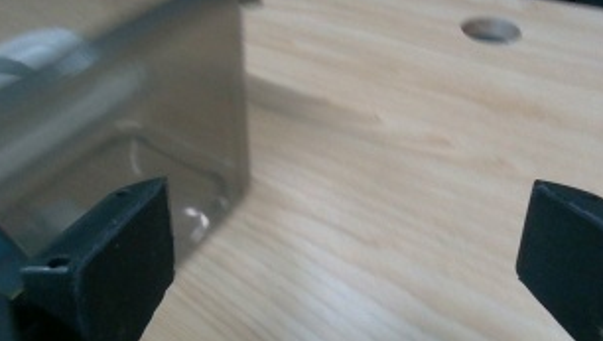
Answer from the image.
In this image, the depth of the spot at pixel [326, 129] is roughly 291mm.
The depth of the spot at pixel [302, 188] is 253mm.
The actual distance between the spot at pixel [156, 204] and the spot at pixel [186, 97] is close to 104mm.
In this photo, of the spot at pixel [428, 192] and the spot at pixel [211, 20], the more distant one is the spot at pixel [428, 192].
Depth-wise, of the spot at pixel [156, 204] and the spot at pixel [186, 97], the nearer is the spot at pixel [156, 204].
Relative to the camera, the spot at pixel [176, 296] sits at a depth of 205mm.
